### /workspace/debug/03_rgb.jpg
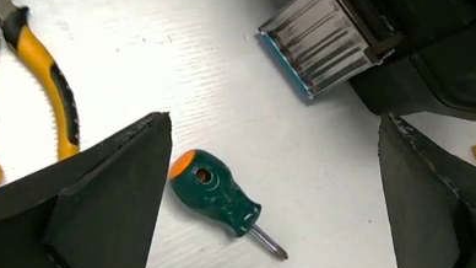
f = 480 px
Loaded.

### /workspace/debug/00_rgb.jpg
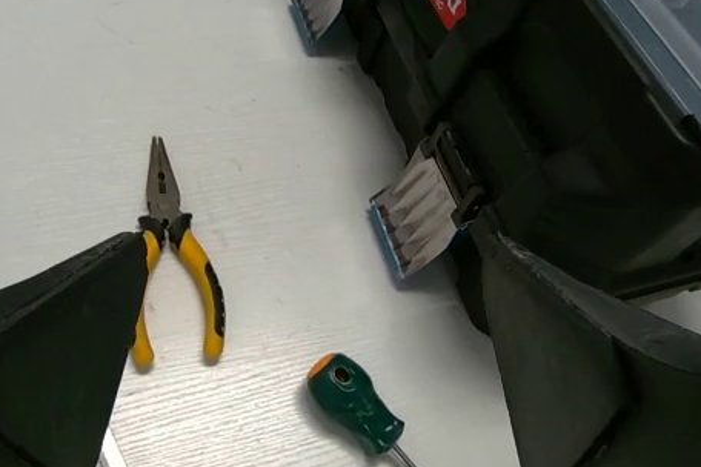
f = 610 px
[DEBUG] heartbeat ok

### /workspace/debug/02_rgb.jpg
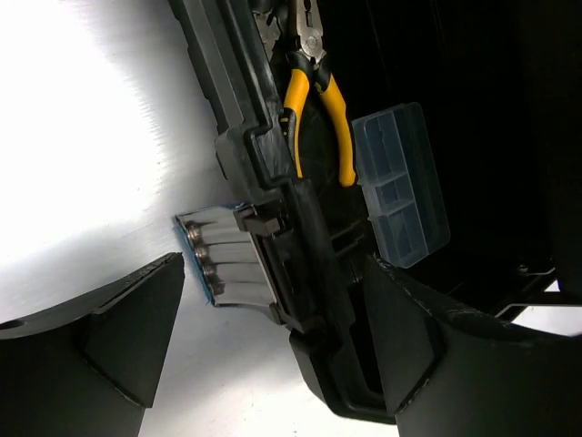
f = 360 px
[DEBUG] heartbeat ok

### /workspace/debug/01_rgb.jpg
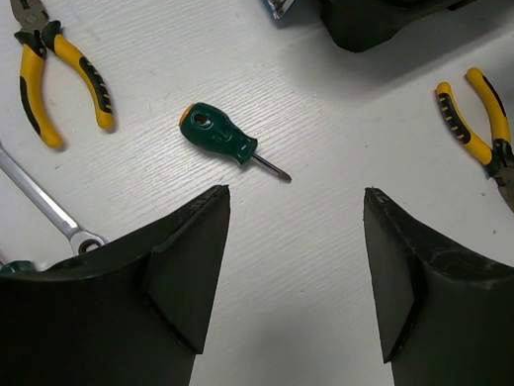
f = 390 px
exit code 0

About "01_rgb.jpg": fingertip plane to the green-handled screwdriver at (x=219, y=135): 0.114 metres
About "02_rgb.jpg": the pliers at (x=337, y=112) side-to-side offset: 0.043 metres to the right
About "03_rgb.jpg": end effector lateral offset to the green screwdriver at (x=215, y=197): 0.039 metres to the left
